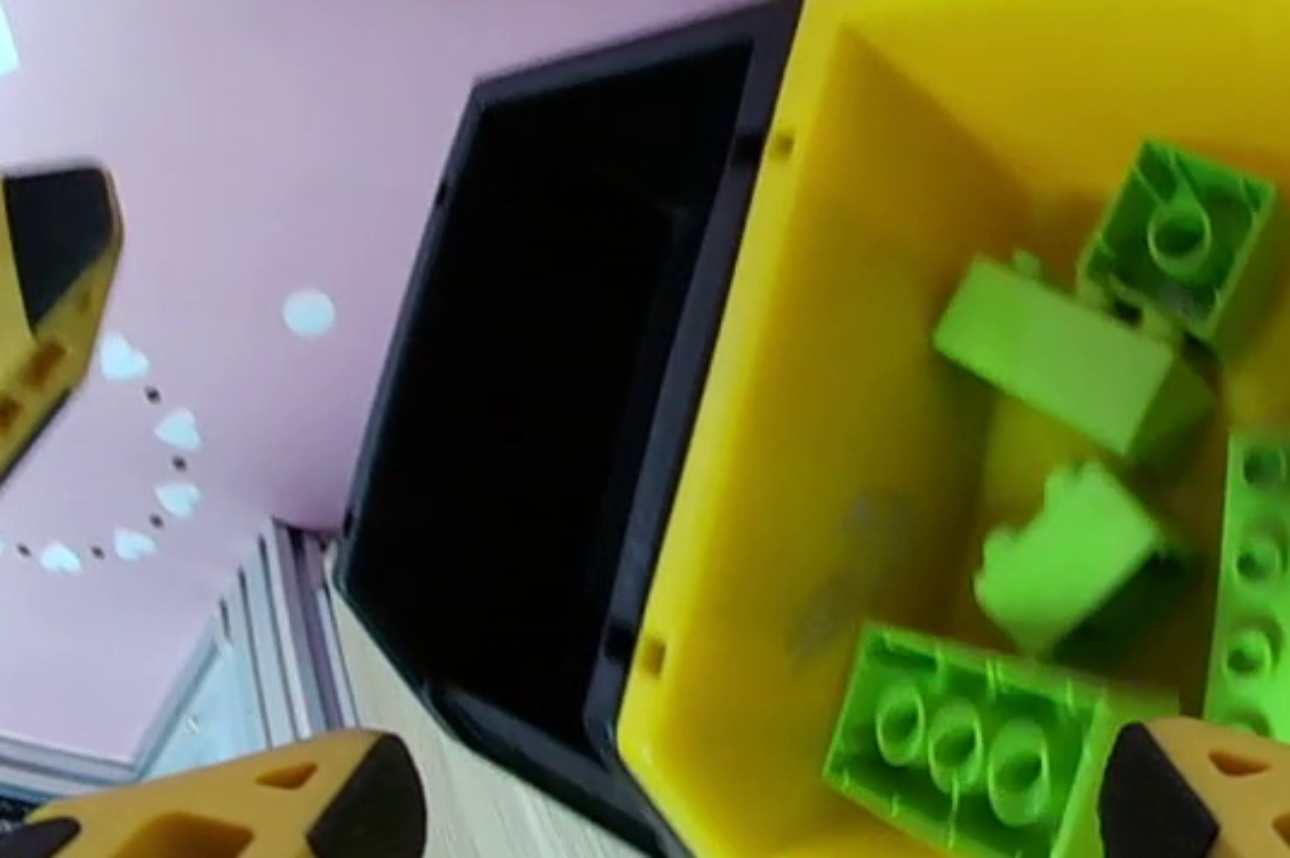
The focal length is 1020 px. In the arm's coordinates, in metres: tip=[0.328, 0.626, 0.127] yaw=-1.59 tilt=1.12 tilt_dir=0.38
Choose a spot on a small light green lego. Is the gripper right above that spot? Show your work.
Small light green lego: pixel (968, 745)
Going straight down, the gripper lands at: (1049, 774)
Offset right in the image ≈ -0.018 m
Offset up in the image ≈ 0.007 m
Image right, in the arm's axes = (cos(yaw), sin(yaw)) = (cos(-1.59), sin(-1.59)) = (-0.019, -1.000)
Image up, in the arm's axes = (-sin(yaw), cos(yaw)) = (1.000, -0.019)
Move = offset right × image right + offset up × image up = -0.018 × (-0.019, -1.000) + 0.007 × (1.000, -0.019) = (0.007, 0.018) m
Target = tip + move = (0.328, 0.626) + (0.007, 0.018) = (0.335, 0.644) m
Length of the move = √(0.007² + 0.018²) = 0.019 m
Lined up (within 0.02 m)? 0.019 < 0.02, so yes
